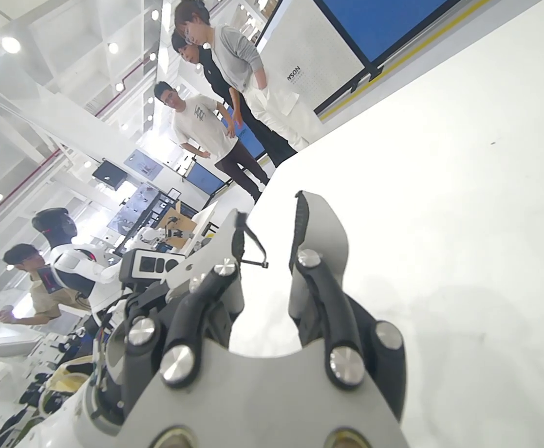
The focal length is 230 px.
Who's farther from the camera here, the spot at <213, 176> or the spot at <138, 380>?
Between the spot at <213, 176> and the spot at <138, 380>, the object deeper in the scene is the spot at <213, 176>.

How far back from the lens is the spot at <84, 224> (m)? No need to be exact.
By my estimate, the spot at <84, 224> is 4.4 m from the camera.

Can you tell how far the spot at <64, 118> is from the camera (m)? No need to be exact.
The spot at <64, 118> appears at a camera distance of 3.8 m.

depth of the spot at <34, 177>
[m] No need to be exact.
Measured from the camera, the spot at <34, 177> is 4.0 m away.

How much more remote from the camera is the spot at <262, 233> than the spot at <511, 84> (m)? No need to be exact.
The distance from the camera to the spot at <262, 233> exceeds that to the spot at <511, 84> by 0.3 m.

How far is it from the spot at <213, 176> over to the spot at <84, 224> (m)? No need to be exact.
The Euclidean distance from the spot at <213, 176> to the spot at <84, 224> measures 2.8 m.

